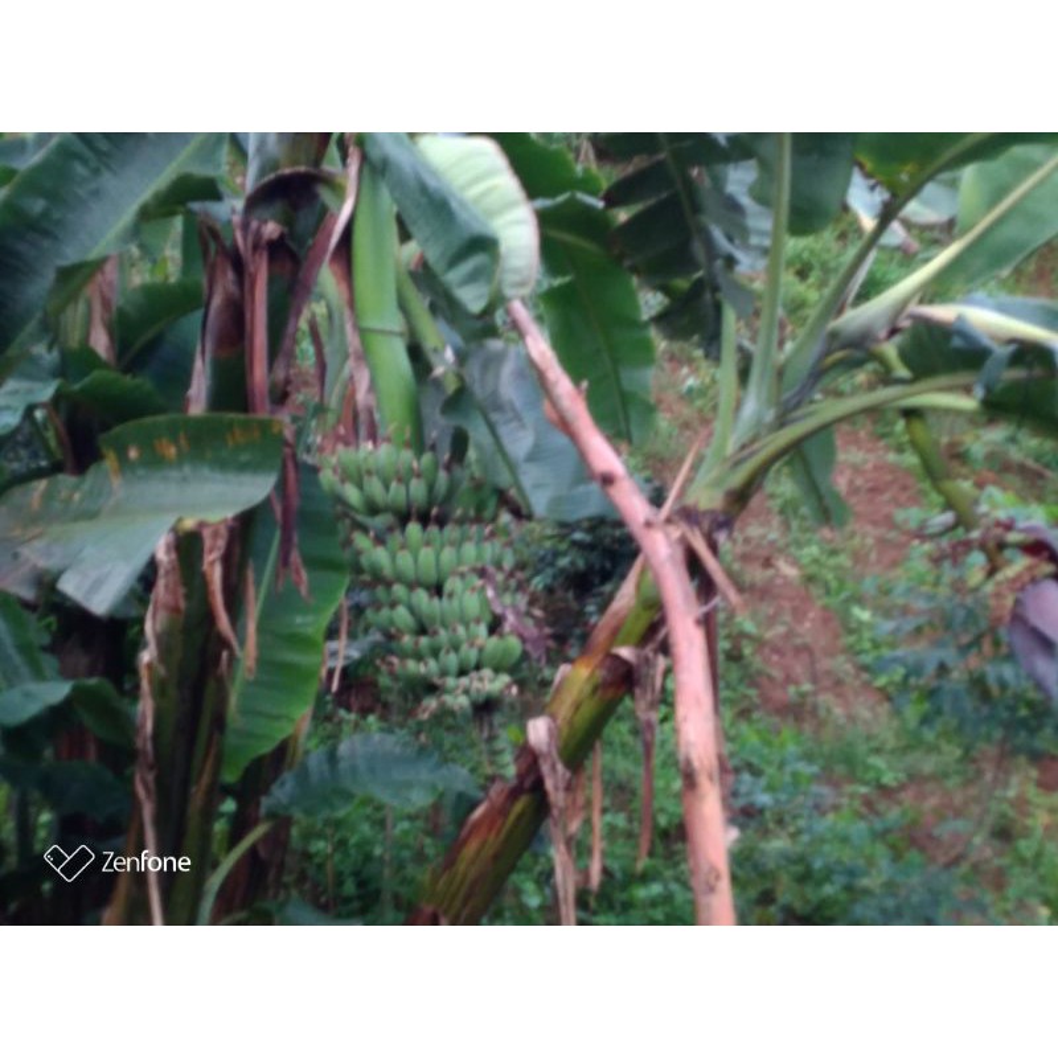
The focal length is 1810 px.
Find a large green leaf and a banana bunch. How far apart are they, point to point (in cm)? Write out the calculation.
Large green leaf: at (284, 630), depth ~ 397.2 cm
Banana bunch: at (431, 571), depth ~ 344.2 cm
Difference across the image ~ 37.9 cm
Depth difference = 397.2 - 344.2 = 53.0 cm
Distance = sqrt(difference across the image**2 + depth difference**2) = sqrt(37.9**2 + 53.0**2) = 65.2 cm
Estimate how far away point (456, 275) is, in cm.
329.6
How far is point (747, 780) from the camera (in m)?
4.636
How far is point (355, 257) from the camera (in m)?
3.619
